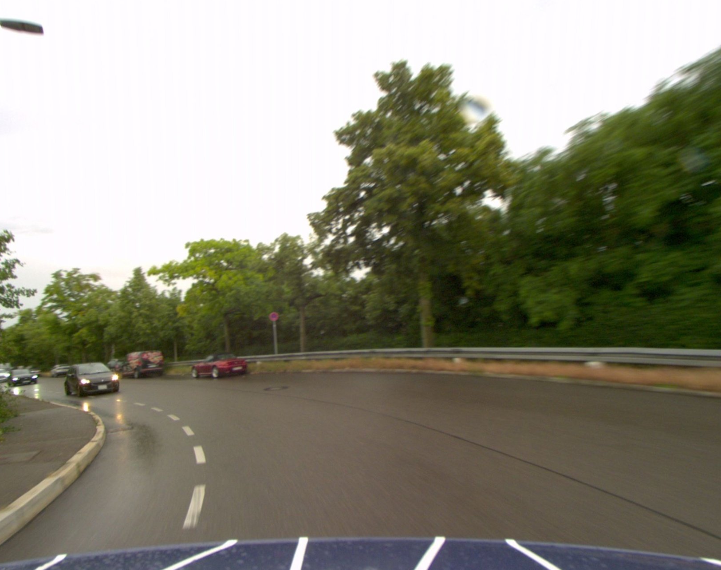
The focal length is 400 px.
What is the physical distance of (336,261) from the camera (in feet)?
53.5

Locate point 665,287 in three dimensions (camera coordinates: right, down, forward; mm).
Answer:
(7541, 171, 11468)

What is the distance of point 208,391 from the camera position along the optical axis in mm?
14434

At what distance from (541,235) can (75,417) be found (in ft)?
52.2

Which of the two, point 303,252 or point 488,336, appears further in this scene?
point 303,252

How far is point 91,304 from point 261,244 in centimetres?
2958

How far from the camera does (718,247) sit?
10487 mm

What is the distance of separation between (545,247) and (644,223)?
379cm

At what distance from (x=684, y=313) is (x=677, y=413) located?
16.1ft

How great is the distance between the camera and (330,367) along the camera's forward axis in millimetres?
17194

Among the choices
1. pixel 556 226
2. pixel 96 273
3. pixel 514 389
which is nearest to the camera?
pixel 514 389

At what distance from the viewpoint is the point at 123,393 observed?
16288 mm

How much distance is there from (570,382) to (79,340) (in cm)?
4933

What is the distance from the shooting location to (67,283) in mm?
43037

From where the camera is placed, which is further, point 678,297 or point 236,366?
point 236,366

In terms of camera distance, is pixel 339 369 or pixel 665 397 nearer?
pixel 665 397

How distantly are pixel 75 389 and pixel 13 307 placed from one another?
10.4 meters

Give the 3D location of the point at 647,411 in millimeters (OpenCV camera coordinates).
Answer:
(4693, 2139, 7265)

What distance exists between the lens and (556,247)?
14846 mm

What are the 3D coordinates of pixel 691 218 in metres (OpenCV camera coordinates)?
(8.48, -1.62, 12.23)

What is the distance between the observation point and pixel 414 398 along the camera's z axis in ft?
32.0

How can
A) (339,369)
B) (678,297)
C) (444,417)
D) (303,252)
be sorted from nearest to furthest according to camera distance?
(444,417), (678,297), (339,369), (303,252)

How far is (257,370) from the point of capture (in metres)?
20.5
